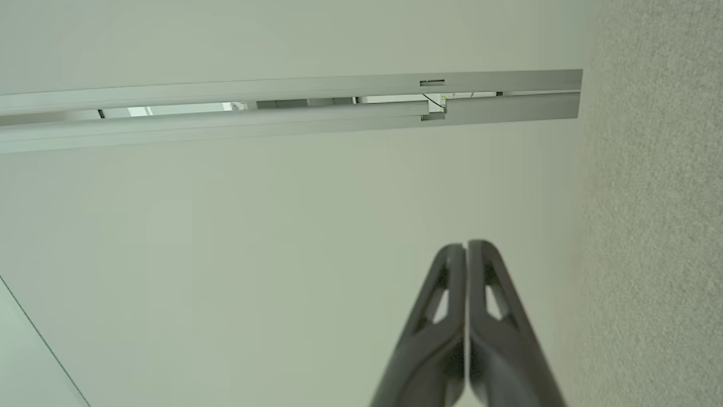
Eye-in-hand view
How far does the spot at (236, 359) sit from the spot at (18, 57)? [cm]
Looks like 62.3 cm.
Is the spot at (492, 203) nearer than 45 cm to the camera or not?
No
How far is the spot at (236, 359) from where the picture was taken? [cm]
The camera is 104.3 cm from the spot at (236, 359).
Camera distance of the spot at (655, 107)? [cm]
It's roughly 24.1 cm from the lens.
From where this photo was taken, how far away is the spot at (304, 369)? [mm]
Around 1045 mm.
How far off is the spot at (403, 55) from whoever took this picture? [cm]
Around 69.4 cm.
